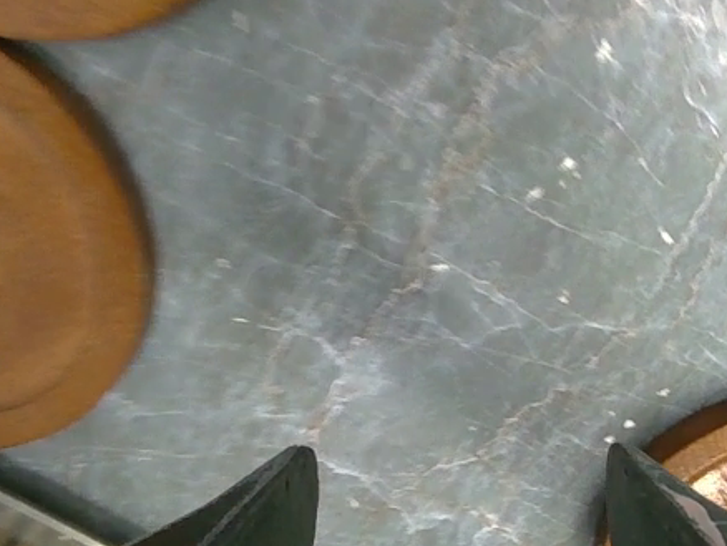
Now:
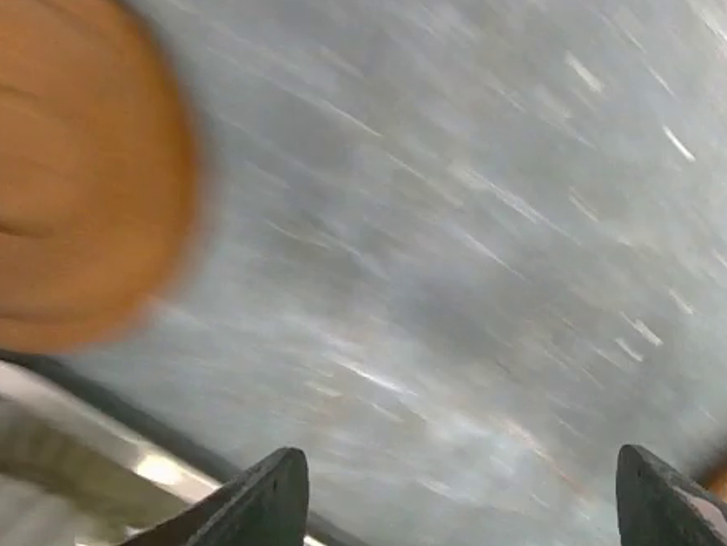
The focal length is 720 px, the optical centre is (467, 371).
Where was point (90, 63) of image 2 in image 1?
[15, 150]
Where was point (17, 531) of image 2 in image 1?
out of view
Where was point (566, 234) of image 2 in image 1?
[536, 321]
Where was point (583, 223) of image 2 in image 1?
[553, 310]
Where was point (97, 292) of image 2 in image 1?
[28, 387]
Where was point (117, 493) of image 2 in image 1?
out of view
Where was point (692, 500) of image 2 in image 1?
on the gripper
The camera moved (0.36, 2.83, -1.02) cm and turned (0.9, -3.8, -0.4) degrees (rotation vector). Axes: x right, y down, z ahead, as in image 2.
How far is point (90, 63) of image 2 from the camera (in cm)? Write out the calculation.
Same point in image 1: (15, 150)
Lens distortion: small
Corrected for the turn = (15, 150) rotated by (-0.9, 3.8, 0.4) degrees = (82, 168)
Disparity in y = 168 - 63 = 105 px
Pixels from centre = 168 - 371 = -203 px
Depth = (focal length * move down - pixels from centre * move ahead) / disparity = (720 * 2.83 - (-203) * (-1.02)) / 105 = (2037.6 - 207.06) / 105 = 1830.54 / 105 = 17.4 cm
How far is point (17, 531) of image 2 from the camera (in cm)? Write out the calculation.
Same point in image 1: out of view, so can't triangulate
Depth by eye ≈ 20.4 cm
